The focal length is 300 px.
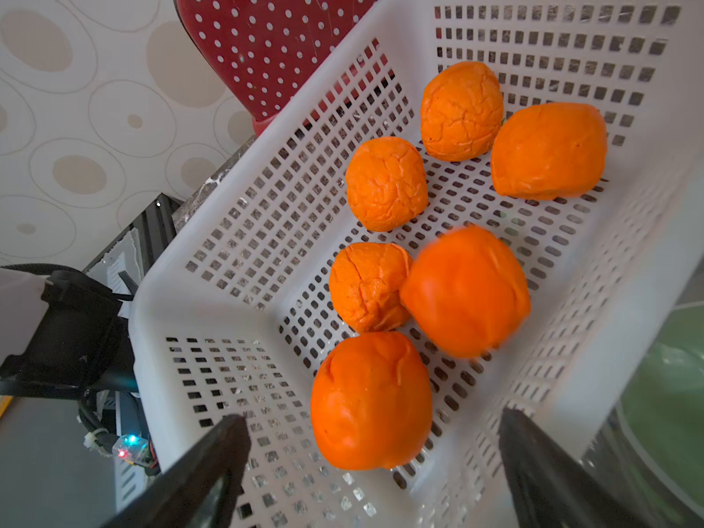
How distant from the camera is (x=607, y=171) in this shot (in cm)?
20.6

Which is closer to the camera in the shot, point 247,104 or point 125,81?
point 247,104

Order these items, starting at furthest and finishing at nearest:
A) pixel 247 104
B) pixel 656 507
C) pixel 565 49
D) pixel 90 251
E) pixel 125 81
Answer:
pixel 90 251 → pixel 125 81 → pixel 247 104 → pixel 565 49 → pixel 656 507

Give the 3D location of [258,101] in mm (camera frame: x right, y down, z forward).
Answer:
(-115, -190, 378)

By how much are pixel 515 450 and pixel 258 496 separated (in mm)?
130

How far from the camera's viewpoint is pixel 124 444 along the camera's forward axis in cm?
29.5

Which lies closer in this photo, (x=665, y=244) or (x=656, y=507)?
(x=665, y=244)

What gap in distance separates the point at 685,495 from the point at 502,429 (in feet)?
0.448

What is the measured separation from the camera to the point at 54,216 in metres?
0.488

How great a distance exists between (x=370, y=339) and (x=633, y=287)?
0.124 meters

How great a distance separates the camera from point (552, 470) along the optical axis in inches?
2.62

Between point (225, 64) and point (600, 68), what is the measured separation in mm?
357

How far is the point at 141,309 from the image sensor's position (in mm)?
225

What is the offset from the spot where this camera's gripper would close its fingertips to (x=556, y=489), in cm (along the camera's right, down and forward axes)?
(3.9, -0.2, -3.1)

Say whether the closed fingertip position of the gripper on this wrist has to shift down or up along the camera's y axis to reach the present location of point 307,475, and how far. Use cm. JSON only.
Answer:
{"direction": "down", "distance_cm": 6.6}

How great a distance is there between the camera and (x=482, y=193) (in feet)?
0.805

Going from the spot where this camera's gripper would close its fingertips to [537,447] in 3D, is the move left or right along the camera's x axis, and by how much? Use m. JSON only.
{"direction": "right", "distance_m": 0.041}

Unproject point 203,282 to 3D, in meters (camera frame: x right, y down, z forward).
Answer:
(-0.122, 0.014, 0.254)

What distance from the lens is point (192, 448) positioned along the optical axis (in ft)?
0.263

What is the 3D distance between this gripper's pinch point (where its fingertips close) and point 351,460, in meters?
0.070

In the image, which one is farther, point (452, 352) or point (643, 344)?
point (452, 352)

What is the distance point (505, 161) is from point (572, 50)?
0.255 feet

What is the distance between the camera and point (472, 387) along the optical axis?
7.49 inches

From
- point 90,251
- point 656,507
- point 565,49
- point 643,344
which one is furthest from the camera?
point 90,251

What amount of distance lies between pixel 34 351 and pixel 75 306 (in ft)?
0.115

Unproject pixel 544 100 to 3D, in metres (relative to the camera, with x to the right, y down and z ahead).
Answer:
(0.148, -0.117, 0.215)

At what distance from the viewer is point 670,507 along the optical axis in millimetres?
135
